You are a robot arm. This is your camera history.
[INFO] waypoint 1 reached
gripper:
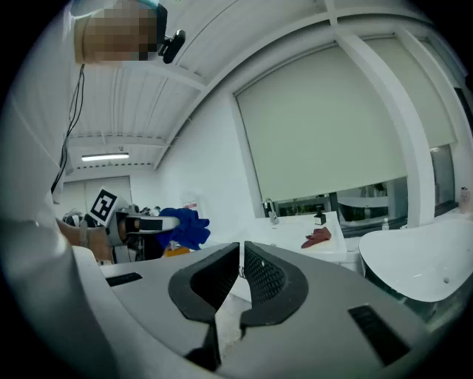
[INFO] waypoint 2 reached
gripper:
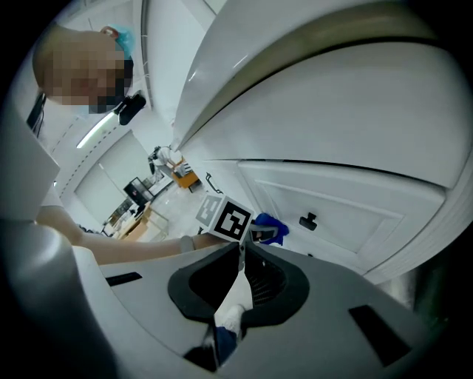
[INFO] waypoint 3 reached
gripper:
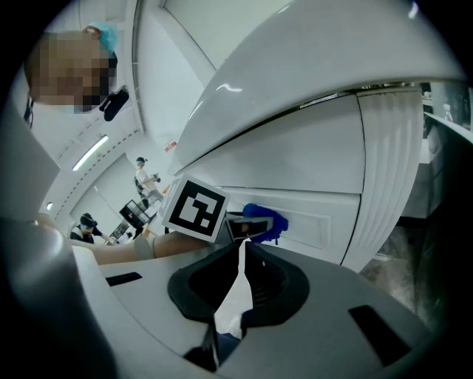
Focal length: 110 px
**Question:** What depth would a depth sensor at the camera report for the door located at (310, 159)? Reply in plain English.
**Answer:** Depth: 0.10 m.

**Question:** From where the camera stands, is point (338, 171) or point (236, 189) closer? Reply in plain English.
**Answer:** Point (338, 171), by the look of it.

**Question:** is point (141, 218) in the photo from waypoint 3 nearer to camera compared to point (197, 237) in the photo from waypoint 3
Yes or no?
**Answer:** No.

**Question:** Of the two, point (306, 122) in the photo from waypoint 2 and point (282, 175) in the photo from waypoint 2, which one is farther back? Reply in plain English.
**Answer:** Point (282, 175) in the photo from waypoint 2 is deeper.

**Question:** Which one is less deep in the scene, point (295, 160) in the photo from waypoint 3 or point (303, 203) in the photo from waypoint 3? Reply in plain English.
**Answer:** I'd say point (295, 160) in the photo from waypoint 3.

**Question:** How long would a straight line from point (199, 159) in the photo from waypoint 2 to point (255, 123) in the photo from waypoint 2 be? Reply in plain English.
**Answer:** I'd say 0.36 m.

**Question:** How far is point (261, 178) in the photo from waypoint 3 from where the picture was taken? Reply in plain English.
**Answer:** I'd estimate 0.17 m.

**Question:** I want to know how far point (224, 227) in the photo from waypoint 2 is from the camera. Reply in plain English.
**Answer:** 0.17 m or so.

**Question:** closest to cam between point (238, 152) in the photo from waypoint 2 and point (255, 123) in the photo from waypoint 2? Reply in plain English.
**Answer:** Going with point (255, 123) in the photo from waypoint 2.

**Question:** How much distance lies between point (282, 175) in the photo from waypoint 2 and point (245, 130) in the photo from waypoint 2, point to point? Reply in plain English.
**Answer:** Estimated: 0.08 m.

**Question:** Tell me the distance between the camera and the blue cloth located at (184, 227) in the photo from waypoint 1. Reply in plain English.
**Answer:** Roughly 0.18 m.

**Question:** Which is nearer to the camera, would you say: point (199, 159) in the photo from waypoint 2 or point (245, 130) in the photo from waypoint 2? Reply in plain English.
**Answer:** Should be point (245, 130) in the photo from waypoint 2.

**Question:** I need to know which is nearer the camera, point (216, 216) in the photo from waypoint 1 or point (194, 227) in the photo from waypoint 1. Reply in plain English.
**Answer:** It looks like point (194, 227) in the photo from waypoint 1 is nearer.

